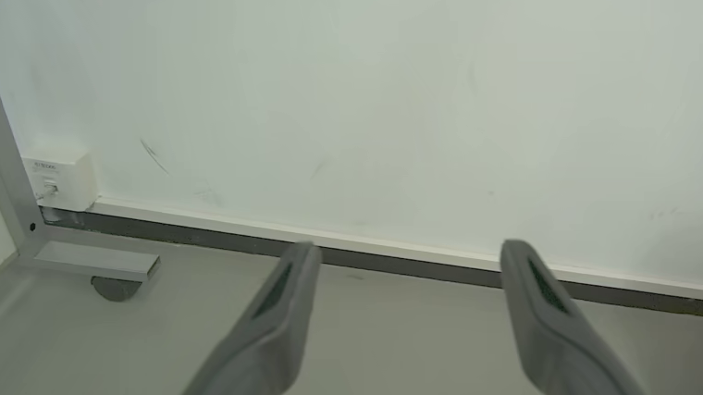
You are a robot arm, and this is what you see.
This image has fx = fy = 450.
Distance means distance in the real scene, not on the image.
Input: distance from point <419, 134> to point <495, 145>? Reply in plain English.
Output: My estimate is 11.8 centimetres.
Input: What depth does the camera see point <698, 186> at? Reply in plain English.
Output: Estimated at 66.2 centimetres.
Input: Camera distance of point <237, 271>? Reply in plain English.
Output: Approximately 80.2 centimetres.
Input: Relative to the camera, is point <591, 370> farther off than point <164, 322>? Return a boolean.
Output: false
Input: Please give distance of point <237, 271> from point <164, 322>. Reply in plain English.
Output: ~14.6 centimetres
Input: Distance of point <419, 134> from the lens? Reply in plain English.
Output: I'd say 68.4 centimetres.
